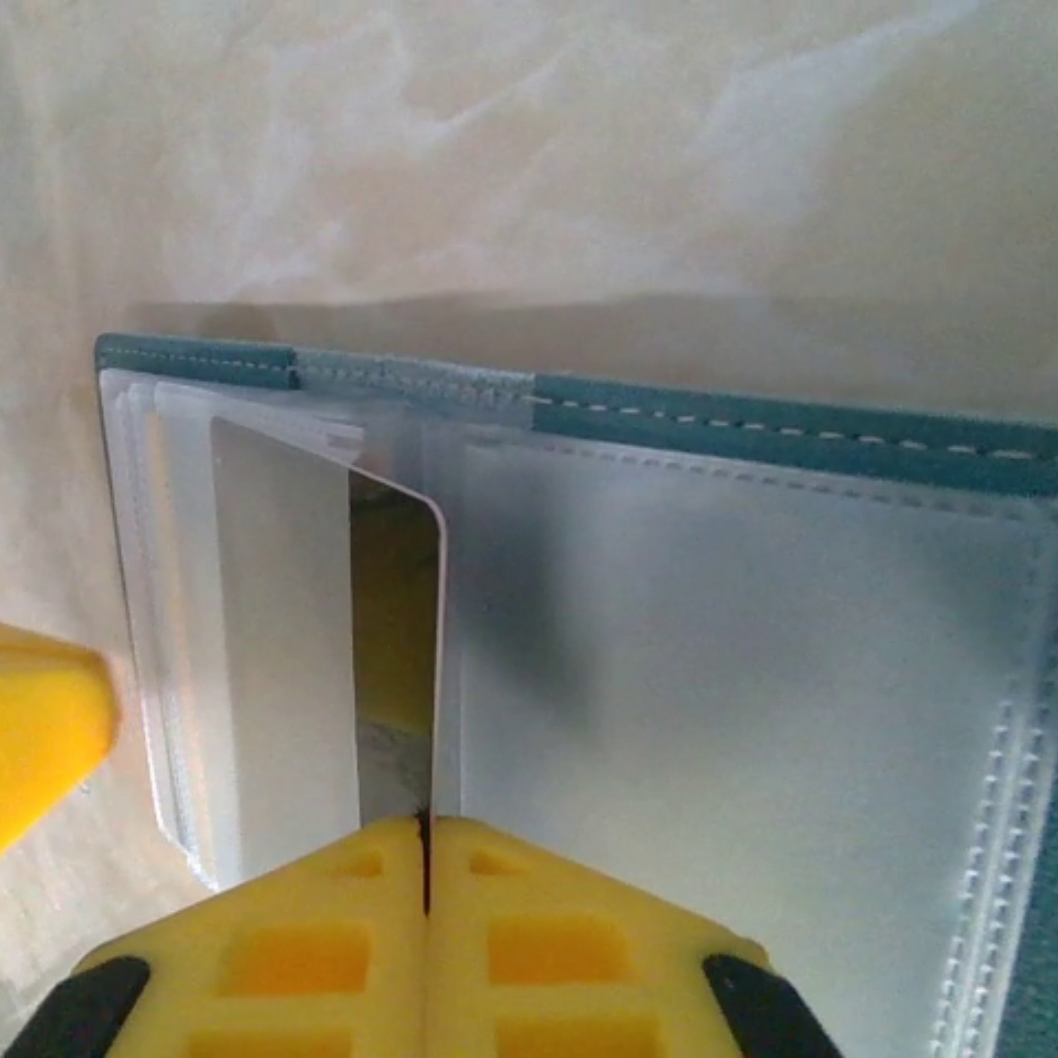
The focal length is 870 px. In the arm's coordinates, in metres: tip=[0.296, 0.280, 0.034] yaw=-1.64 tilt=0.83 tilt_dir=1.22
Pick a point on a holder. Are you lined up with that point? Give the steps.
Holder: at (750, 728)
Going straight down, the gripper lands at: (531, 801)
Gap right in the picture ≈ 0.026 m
Gap up in the picture ≈ 0.019 m
Picture right, in the arm's axes = (cos(yaw), sin(yaw)) = (cos(-1.64), sin(-1.64)) = (-0.069, -0.998)
Picture up, in the arm's axes = (-sin(yaw), cos(yaw)) = (0.998, -0.069)
Move = gap right × picture right + gap up × picture up = 0.026 × (-0.069, -0.998) + 0.019 × (0.998, -0.069) = (0.017, -0.027) m
Target = tip + move = (0.296, 0.280) + (0.017, -0.027) = (0.313, 0.253) m
Length of the move = √(0.017² + (-0.027)²) = 0.032 m
Lined up (within 0.02 m)? 0.032 ≥ 0.02, so no
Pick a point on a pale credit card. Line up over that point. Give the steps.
Pale credit card: at (395, 629)
Going straight down, the gripper lands at: (531, 801)
Gap right in the picture ≈ -0.019 m
Gap up in the picture ≈ 0.019 m
Picture right, in the arm's axes = (cos(yaw), sin(yaw)) = (cos(-1.64), sin(-1.64)) = (-0.069, -0.998)
Picture up, in the arm's axes = (-sin(yaw), cos(yaw)) = (0.998, -0.069)
Move = gap right × picture right + gap up × picture up = -0.019 × (-0.069, -0.998) + 0.019 × (0.998, -0.069) = (0.020, 0.018) m
Target = tip + move = (0.296, 0.280) + (0.020, 0.018) = (0.316, 0.298) m
Length of the move = √(0.020² + 0.018²) = 0.027 m
Lined up before moving (within 0.02 m)? 0.027 ≥ 0.02, so no
